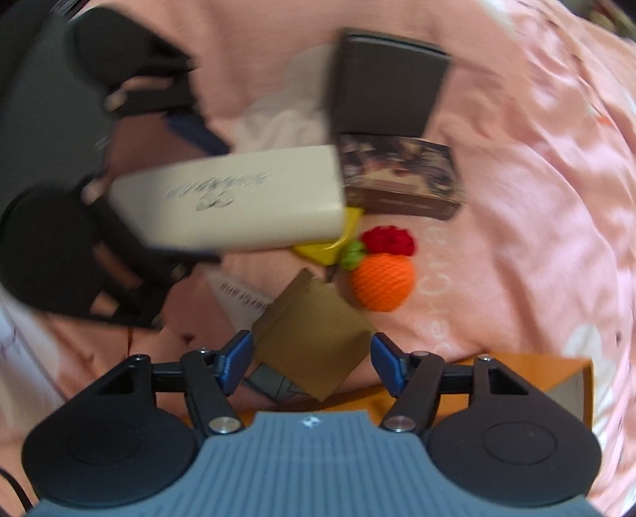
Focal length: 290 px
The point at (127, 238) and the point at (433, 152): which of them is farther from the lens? the point at (433, 152)
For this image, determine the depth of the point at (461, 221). approximately 0.202 metres
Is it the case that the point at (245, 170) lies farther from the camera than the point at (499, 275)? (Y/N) N
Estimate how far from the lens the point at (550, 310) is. approximately 0.185 metres
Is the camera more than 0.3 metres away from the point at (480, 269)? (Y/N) N
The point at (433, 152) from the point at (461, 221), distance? approximately 0.056 metres
